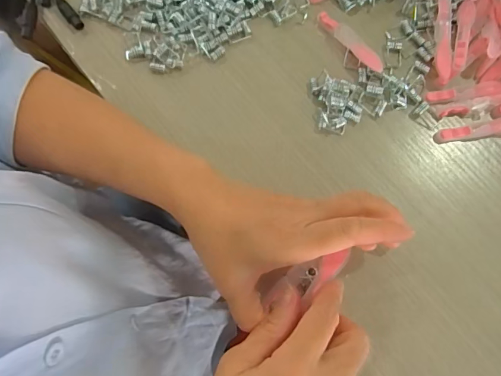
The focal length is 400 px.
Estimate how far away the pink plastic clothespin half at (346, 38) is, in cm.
34.9
